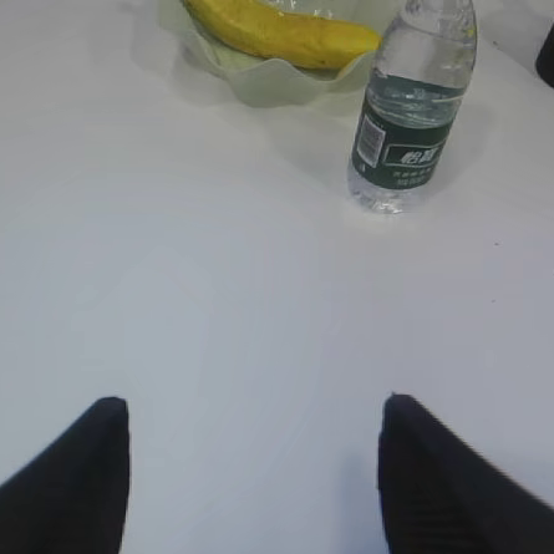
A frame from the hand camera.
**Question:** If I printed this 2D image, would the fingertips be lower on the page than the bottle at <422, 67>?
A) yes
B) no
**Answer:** A

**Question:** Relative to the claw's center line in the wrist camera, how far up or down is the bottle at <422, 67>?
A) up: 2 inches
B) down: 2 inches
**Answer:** A

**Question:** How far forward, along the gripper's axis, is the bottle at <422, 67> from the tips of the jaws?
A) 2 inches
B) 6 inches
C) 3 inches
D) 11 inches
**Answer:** D

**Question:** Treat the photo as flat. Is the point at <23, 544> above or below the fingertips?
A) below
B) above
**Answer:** A

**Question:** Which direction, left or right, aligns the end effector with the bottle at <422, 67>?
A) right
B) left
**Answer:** A

